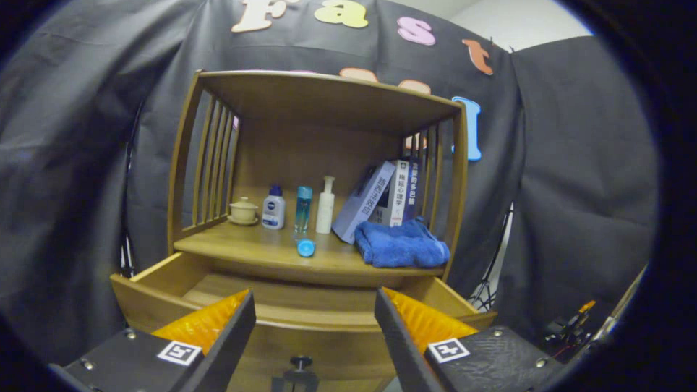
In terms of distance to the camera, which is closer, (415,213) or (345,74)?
(415,213)

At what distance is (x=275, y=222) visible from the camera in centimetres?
61.9

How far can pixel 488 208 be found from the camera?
35.95 inches

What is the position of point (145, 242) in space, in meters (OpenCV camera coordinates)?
(-0.664, 0.173, 0.555)

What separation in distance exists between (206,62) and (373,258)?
940mm

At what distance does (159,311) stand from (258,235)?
35.5 centimetres

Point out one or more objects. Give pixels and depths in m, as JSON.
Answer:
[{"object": "blue bottle", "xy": [305, 246], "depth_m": 0.430}, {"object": "drawer", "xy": [291, 295], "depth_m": 0.458}, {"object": "countertop", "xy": [278, 252], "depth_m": 0.427}]

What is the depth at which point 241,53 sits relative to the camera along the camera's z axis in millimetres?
693

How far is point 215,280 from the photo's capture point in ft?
1.422

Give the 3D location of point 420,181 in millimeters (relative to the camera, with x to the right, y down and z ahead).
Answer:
(189, -43, 599)

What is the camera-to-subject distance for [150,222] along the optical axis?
1.853ft

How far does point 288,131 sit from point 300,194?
24.3 centimetres

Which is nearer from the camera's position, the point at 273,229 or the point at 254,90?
the point at 254,90

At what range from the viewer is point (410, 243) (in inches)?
16.65

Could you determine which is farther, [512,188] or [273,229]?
[512,188]

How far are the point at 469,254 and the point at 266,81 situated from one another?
1034 millimetres

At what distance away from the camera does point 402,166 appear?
1.954ft

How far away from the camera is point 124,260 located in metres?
0.501
